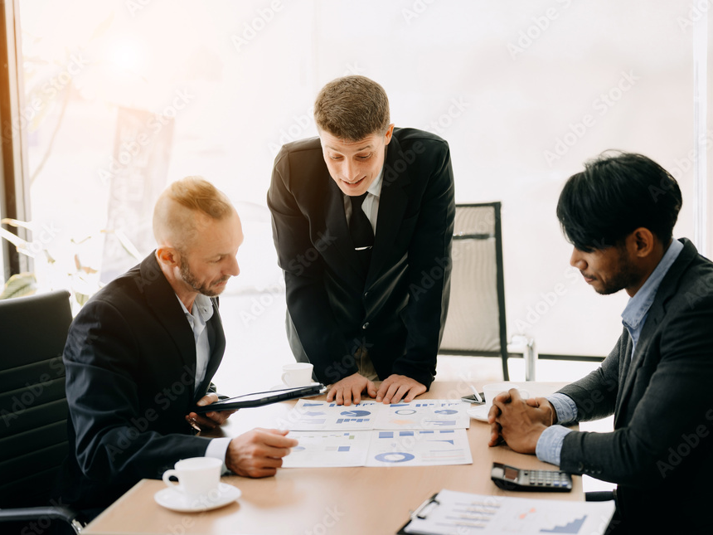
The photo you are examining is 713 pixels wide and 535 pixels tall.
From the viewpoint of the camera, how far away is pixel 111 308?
135cm

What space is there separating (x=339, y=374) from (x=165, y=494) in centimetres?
74

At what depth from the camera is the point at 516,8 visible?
10.3 ft

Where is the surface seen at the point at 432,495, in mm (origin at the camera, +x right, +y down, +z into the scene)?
(128, 383, 1046)

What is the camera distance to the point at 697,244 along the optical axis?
2.99m

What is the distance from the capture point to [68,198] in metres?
3.66

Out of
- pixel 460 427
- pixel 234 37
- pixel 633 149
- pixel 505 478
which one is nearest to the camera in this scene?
pixel 505 478

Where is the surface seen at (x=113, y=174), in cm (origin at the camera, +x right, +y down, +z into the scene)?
(-143, -55, 368)

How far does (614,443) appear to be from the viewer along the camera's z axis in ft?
3.66

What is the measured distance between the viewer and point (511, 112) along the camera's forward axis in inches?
125

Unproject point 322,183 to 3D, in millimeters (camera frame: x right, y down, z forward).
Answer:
(-104, -260, 1934)

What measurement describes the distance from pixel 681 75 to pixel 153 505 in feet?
9.70

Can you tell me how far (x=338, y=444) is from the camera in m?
1.31

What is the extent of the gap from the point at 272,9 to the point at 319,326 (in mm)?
2375

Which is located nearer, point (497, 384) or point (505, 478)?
point (505, 478)

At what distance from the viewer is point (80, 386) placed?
4.14ft

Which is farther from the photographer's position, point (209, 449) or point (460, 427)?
point (460, 427)

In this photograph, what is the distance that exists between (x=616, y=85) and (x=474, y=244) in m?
1.35

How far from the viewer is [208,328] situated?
1.69 meters

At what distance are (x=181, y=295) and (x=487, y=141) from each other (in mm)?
2126

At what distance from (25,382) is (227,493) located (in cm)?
80

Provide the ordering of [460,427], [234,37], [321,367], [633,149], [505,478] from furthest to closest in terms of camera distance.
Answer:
1. [234,37]
2. [633,149]
3. [321,367]
4. [460,427]
5. [505,478]

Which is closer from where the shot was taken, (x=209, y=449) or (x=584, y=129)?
(x=209, y=449)
